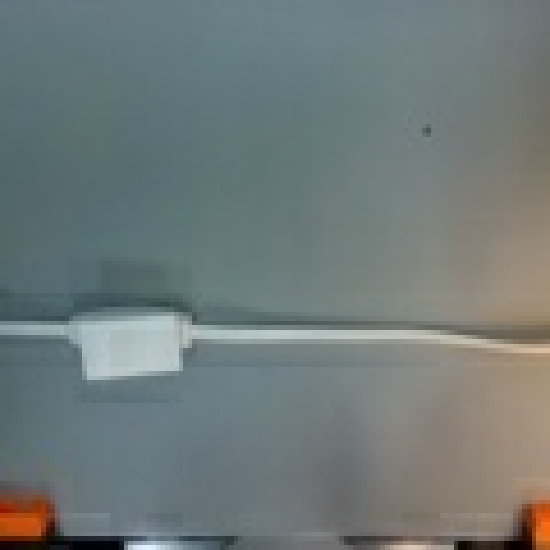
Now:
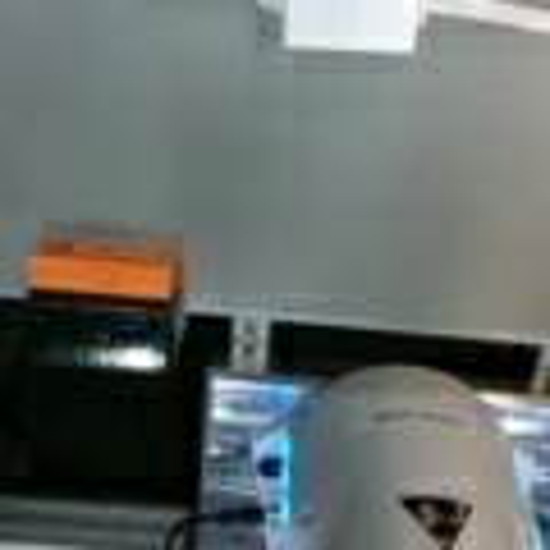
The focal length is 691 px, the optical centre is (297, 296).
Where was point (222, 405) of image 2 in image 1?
out of view
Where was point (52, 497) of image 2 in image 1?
out of view
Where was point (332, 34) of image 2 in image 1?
[121, 369]
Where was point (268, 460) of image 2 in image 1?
out of view
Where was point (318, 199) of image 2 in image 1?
[148, 454]
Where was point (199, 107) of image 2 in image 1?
[49, 403]
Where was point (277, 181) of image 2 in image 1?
[115, 445]
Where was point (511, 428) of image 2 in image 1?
out of view
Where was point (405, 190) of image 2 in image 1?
[210, 442]
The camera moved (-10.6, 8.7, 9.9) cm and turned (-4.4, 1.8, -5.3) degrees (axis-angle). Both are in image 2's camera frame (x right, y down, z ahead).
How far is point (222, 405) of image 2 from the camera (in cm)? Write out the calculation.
In image 1: out of view, so can't triangulate
Depth by eye ~ 44.7 cm
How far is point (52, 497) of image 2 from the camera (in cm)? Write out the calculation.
In image 1: out of view, so can't triangulate
Depth by eye ~ 55.8 cm
